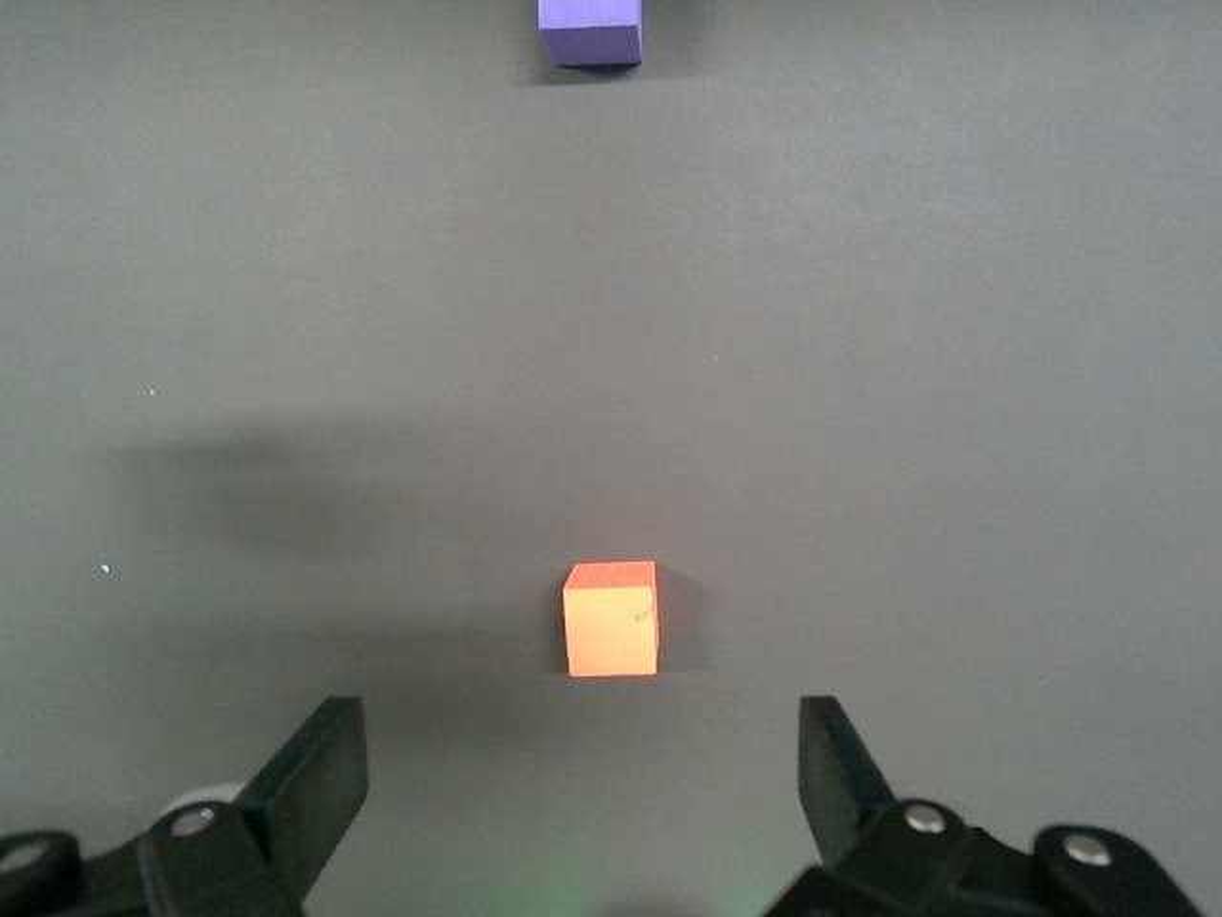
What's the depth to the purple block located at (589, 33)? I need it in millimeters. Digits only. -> 458
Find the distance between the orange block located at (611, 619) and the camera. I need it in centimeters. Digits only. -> 49.9
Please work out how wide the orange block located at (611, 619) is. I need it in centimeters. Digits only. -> 6.3
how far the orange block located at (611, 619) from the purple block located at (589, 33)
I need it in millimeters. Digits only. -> 377
